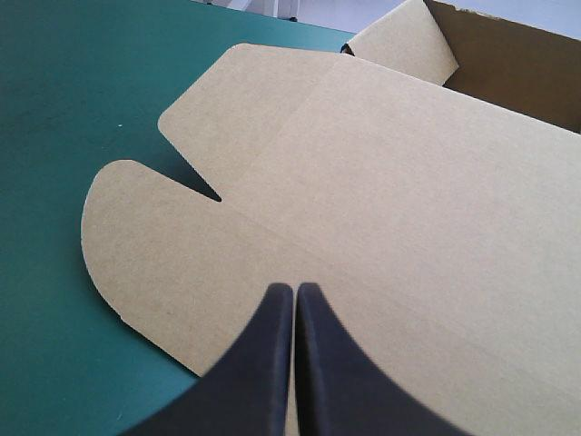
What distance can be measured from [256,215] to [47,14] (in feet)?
1.63

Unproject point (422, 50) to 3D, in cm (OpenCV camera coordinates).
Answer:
(14.4, -15.8, 48.7)

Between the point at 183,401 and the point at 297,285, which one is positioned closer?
the point at 183,401

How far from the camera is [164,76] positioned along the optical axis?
52.2 cm

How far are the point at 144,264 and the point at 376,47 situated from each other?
299 mm

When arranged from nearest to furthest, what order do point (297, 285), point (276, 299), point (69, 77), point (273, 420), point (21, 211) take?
point (273, 420) → point (276, 299) → point (297, 285) → point (21, 211) → point (69, 77)

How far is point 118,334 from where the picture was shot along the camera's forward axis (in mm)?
281

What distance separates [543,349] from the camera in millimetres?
255

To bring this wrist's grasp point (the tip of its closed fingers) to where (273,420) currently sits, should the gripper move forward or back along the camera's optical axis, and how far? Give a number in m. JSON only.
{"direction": "back", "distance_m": 0.060}

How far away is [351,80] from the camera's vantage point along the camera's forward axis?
1.227ft

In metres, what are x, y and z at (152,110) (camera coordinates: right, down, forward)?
(-0.142, -0.090, 0.468)

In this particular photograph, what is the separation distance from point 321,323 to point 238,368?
0.02 metres

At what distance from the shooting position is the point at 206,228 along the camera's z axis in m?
0.31

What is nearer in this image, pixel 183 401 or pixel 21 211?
pixel 183 401

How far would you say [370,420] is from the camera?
0.206 ft

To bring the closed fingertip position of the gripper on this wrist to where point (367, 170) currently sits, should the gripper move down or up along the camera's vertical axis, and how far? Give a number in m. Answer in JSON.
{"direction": "up", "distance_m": 0.052}

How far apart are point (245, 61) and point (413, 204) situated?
7.83 inches

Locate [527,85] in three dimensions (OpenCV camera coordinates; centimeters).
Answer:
(26.6, -12.4, 50.5)

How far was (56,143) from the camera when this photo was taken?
1.350 ft

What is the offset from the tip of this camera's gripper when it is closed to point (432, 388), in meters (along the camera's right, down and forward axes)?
(0.078, 0.074, 0.128)

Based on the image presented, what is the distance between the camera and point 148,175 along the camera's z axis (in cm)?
33.9

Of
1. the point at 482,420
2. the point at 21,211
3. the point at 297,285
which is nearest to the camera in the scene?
the point at 482,420

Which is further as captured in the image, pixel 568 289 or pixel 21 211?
pixel 21 211

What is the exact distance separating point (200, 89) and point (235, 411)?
0.35 meters

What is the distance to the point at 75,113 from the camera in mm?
449

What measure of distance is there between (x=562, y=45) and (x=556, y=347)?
339mm

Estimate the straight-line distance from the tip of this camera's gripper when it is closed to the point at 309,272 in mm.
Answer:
168
